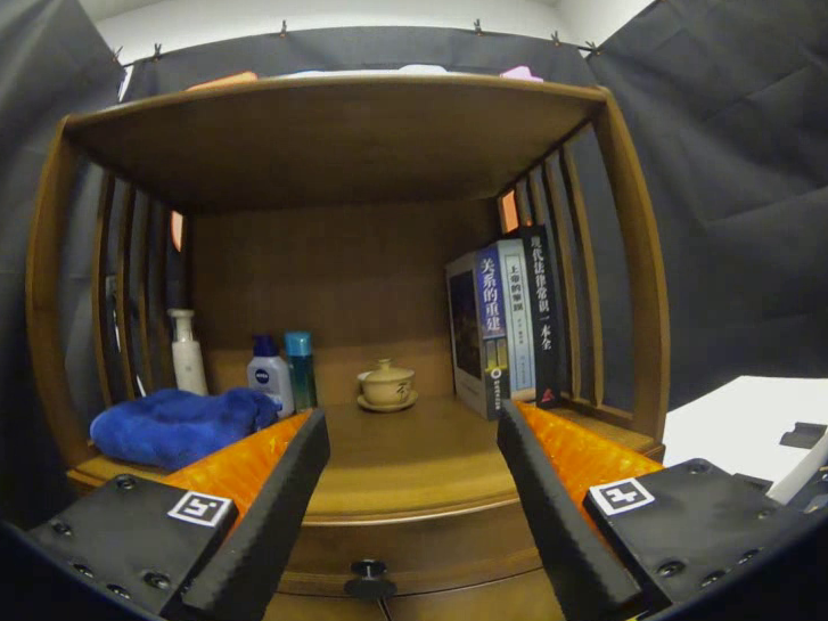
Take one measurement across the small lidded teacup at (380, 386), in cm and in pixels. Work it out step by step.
Physical span: about 7.4 cm
Opposite edges: (358, 386), (414, 386)
Span in the image = 414 - 358 = 56 px
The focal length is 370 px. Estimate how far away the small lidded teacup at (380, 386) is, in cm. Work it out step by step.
Depth = focal length * physical span / span in the image = 370 * 7.4 / 56 = 48.9 cm
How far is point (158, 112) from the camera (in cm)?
23.6
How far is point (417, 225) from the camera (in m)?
0.588
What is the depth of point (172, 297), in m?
0.457
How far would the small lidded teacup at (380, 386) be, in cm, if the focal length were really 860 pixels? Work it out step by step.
Depth = focal length * physical span / span in the image = 860 * 7.4 / 56 = 113.6 cm
